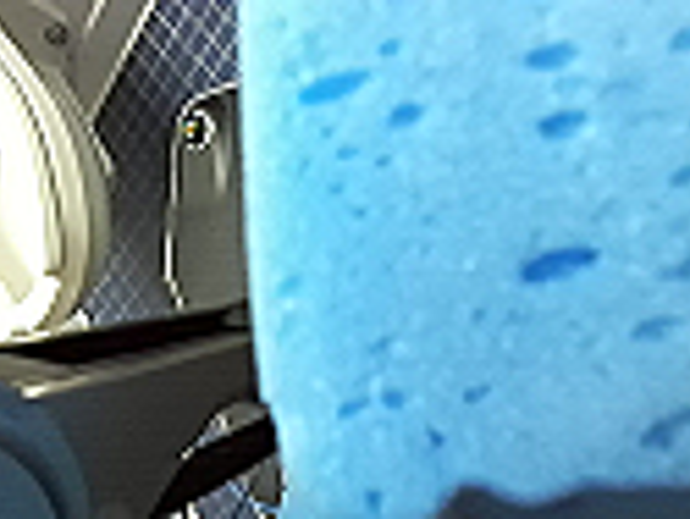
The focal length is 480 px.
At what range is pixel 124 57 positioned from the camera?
1112 mm

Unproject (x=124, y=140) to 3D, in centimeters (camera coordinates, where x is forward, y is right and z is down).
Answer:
(112.4, -52.8, -28.4)

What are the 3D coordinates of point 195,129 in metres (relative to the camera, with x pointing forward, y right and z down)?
(0.637, -0.200, -0.174)

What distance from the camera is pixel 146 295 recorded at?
1118 mm

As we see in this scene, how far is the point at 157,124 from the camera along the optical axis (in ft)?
3.502

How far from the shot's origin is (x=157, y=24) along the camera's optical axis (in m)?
1.058

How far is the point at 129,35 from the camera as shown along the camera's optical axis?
110.3 cm

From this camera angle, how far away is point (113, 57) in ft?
3.640

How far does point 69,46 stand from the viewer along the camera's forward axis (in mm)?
1032

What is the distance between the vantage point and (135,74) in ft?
3.597

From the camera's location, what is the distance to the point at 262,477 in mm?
543
